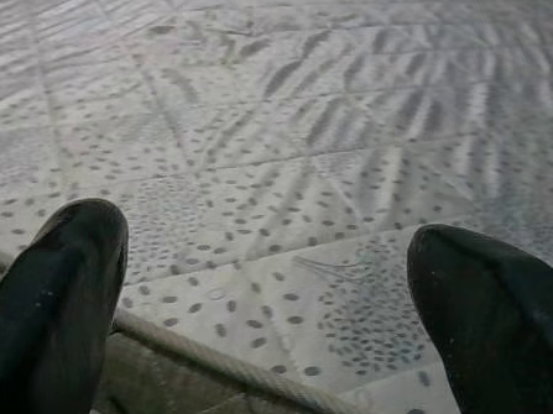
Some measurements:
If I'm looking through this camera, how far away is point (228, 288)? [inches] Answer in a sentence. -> The camera sees point (228, 288) at a depth of 12.1 in.
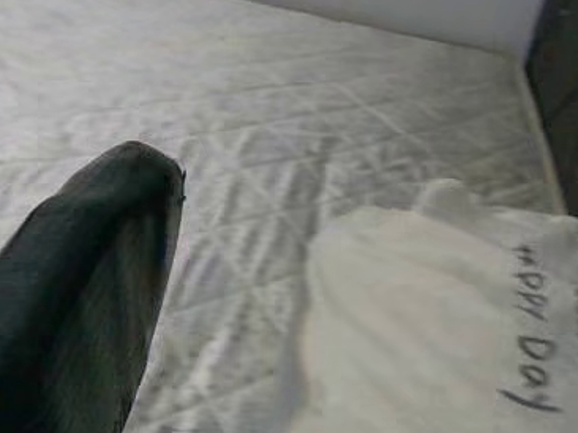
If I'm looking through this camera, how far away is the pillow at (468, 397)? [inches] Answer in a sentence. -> The camera sees the pillow at (468, 397) at a depth of 15.4 in.
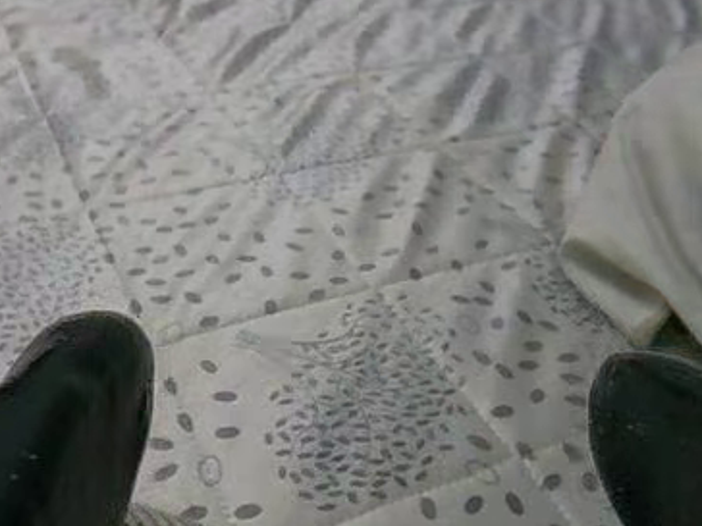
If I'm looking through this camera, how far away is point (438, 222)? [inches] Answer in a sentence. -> The camera sees point (438, 222) at a depth of 15.5 in.
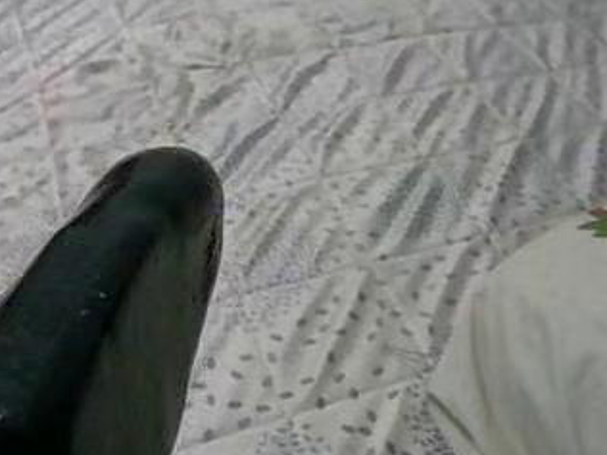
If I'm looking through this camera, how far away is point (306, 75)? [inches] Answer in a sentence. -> The camera sees point (306, 75) at a depth of 30.0 in.
